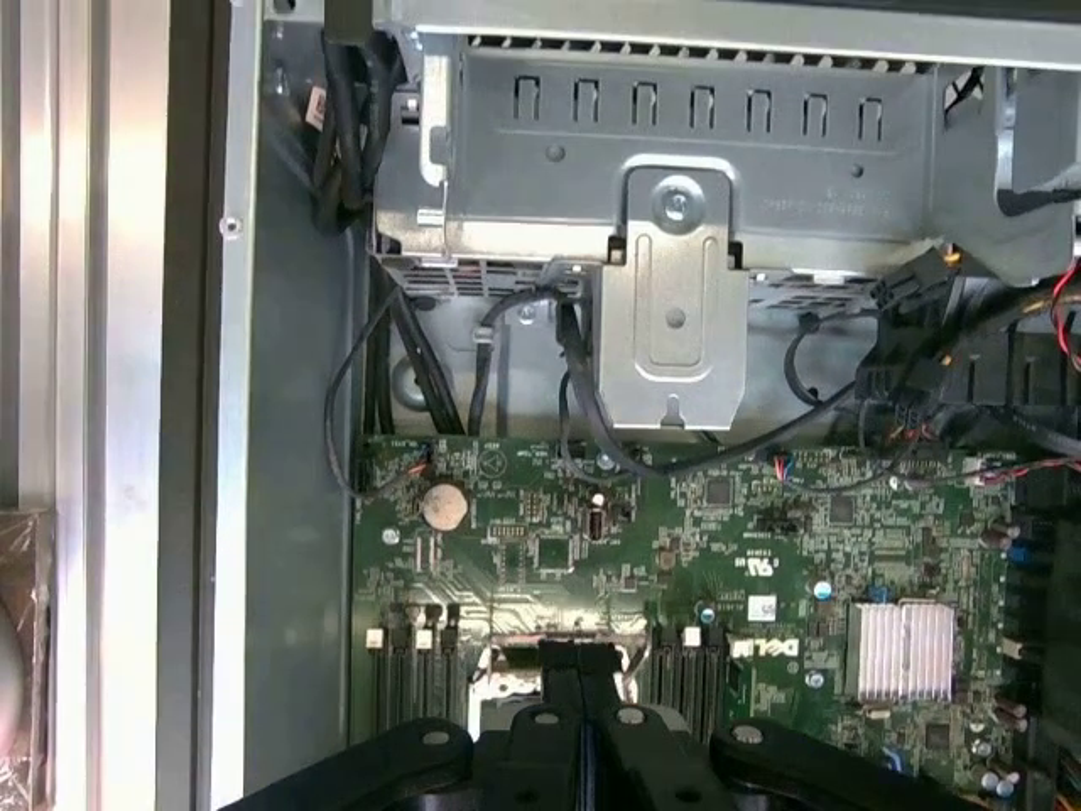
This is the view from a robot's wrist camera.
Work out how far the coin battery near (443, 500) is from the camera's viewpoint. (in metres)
0.293
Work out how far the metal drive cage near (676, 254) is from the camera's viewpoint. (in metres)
0.219
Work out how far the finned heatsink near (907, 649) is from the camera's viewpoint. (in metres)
0.304
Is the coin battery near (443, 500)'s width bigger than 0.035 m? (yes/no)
no
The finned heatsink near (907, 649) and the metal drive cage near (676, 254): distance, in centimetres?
22.0
